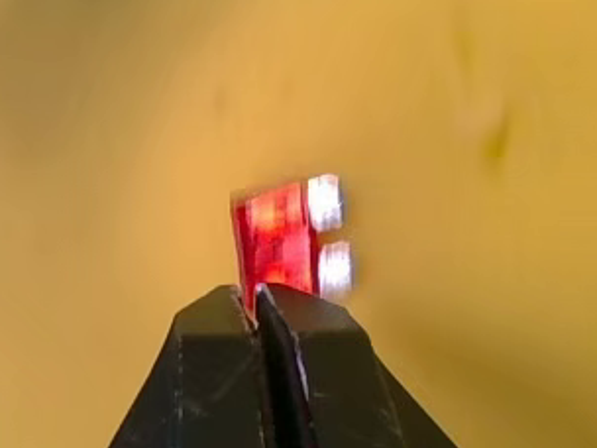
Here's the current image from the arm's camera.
1. I'd like to know the distance between the fuse seen at (285, 232) and the surface at (474, 242). Round it.
Looks like 3 centimeters.
2. Which of the fuse seen at (285, 232) and the surface at (191, 393) is at the greater distance from the camera?
The fuse seen at (285, 232) sits farther back.
3. If I'm looking through this camera, how far away is the surface at (448, 445)? Round it.
Somewhere near 7 centimeters.
4. Along the viewing direction, how far away is the surface at (122, 213)? Round it.
Roughly 14 centimeters from the viewpoint.
5. How far is the surface at (474, 242) from me, looking through this camera? Round it.
10 centimeters.
6. Need the farther of the surface at (205, 209) and the surface at (511, 120) from the camera.
The surface at (205, 209) is more distant.
7. is the surface at (326, 187) further away than 6 centimeters from cam
Yes or no?
Yes
